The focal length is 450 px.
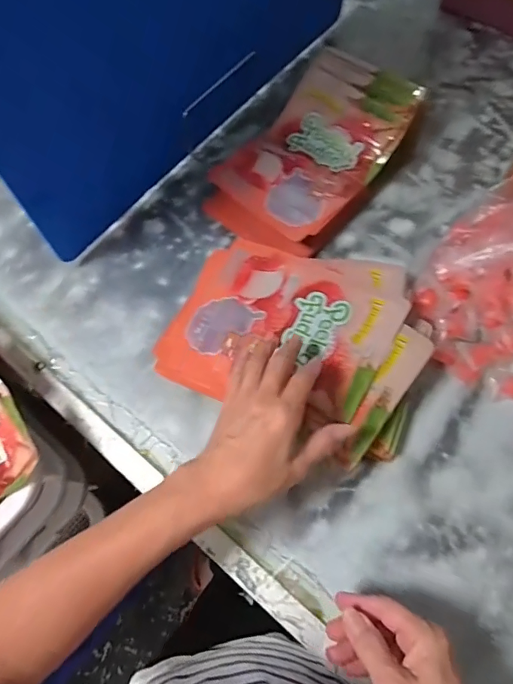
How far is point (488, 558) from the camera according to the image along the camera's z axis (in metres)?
0.423

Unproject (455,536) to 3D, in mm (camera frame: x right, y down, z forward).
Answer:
(189, 184, 431)

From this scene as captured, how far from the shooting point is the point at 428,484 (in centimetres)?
45.3

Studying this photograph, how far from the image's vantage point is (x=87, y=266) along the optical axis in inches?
22.58

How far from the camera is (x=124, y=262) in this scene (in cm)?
57.4

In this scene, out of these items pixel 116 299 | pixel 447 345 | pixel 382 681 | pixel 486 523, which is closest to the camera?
pixel 382 681

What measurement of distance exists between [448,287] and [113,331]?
1.264 feet

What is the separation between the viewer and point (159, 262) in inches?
22.49

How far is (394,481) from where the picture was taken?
0.452m

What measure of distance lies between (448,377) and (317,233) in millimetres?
218

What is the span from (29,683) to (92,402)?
25.6cm

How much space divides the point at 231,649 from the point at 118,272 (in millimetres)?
429

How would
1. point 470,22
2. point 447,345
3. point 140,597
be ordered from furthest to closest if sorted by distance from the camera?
1. point 140,597
2. point 470,22
3. point 447,345

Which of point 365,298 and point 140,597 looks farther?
point 140,597

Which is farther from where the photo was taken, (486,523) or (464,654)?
(486,523)

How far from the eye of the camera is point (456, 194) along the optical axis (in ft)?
1.935

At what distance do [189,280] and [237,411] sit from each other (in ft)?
0.790

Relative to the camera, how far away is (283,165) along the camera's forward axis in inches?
22.43

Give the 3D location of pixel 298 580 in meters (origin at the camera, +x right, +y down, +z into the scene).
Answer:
(0.038, 0.220, 0.419)

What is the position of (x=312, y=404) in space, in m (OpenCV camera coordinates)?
(0.053, 0.059, 0.430)

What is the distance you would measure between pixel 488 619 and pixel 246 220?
482 millimetres

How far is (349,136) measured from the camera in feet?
1.899
